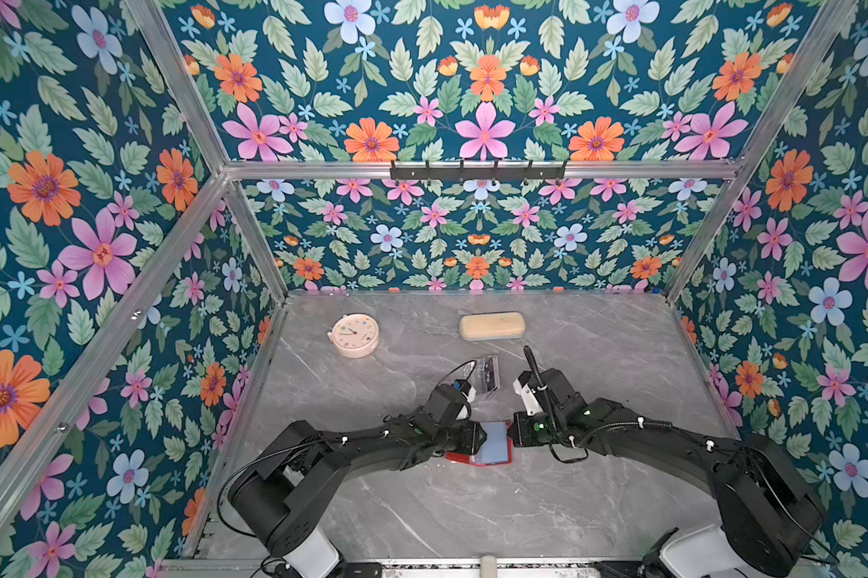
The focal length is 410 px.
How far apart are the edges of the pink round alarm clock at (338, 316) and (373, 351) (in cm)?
15.0
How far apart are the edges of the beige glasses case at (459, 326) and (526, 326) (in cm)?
18.0
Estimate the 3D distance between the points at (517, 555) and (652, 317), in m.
0.75
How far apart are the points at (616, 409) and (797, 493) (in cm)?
23.1
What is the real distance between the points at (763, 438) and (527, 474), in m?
0.50
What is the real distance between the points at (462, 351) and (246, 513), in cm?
70.2
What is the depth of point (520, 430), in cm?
77.8
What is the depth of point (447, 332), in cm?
114.2
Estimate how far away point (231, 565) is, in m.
0.79
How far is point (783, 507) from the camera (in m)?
0.42
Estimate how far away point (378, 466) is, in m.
0.61
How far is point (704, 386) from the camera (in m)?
1.08
